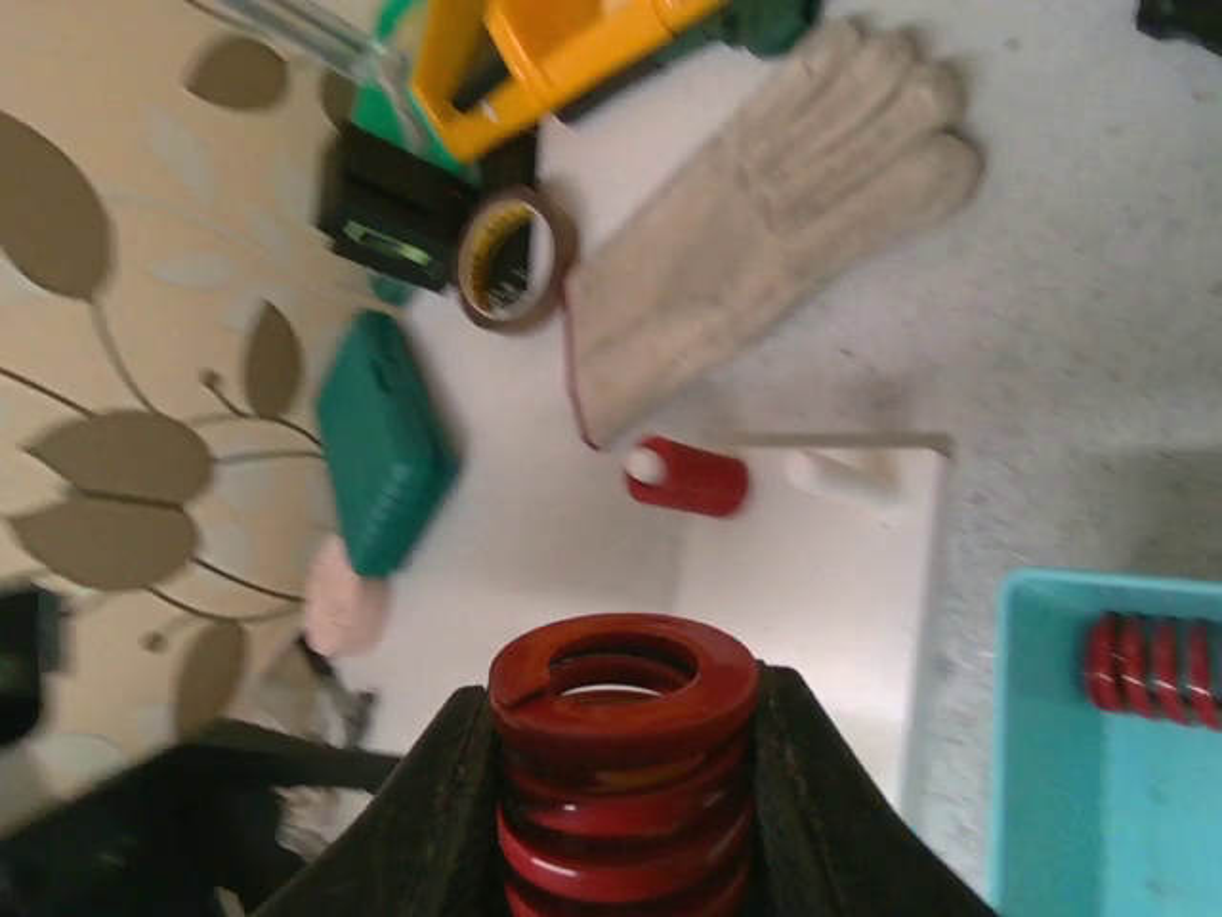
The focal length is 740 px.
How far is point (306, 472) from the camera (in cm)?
71.0
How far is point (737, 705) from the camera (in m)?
0.077
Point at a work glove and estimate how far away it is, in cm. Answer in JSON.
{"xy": [837, 163], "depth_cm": 32.6}
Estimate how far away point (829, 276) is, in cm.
32.6
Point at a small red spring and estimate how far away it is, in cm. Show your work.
Position in the image: (1148, 663)
Endpoints: (1150, 716), (1161, 619)
Size in the image = √((1161 - 1150)² + (716 - 619)²) = 98 px
Physical size ≈ 2.7 cm
Distance from the camera = focal length × physical size / size in the image = 740 × 2.7 / 98 = 20.4 cm
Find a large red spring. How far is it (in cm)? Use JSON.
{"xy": [621, 711], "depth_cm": 7.6}
